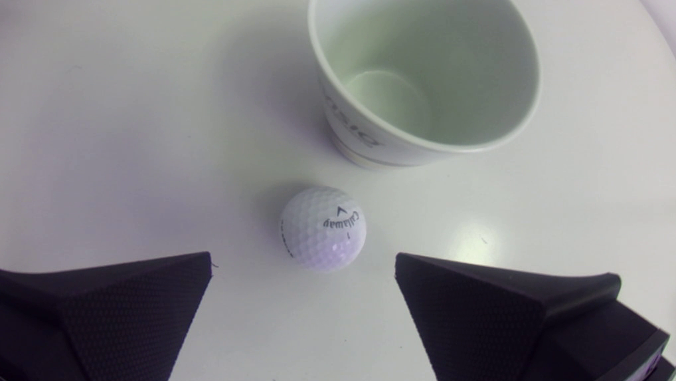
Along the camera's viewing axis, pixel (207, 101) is 174mm out.
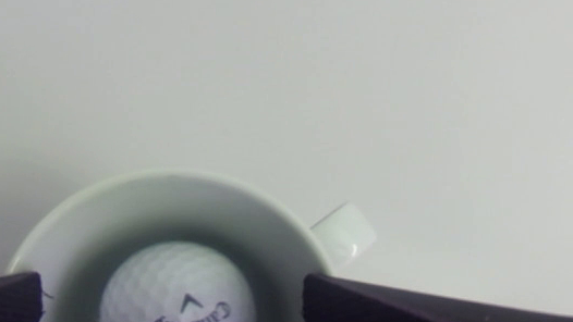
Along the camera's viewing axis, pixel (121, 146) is 216mm out.
